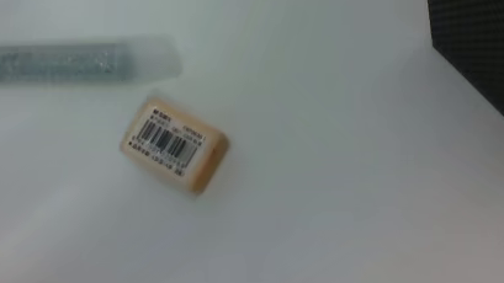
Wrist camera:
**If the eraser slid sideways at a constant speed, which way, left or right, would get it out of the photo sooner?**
Left

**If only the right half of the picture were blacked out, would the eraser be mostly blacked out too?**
No

